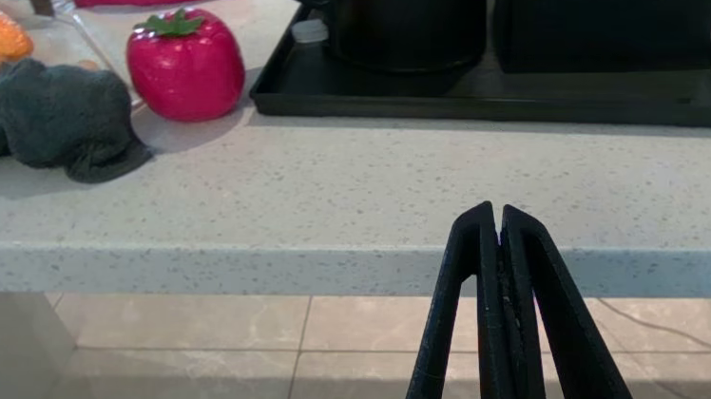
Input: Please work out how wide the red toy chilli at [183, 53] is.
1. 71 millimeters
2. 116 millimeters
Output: 1
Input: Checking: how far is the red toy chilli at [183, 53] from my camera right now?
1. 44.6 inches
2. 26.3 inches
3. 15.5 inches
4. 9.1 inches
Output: 3
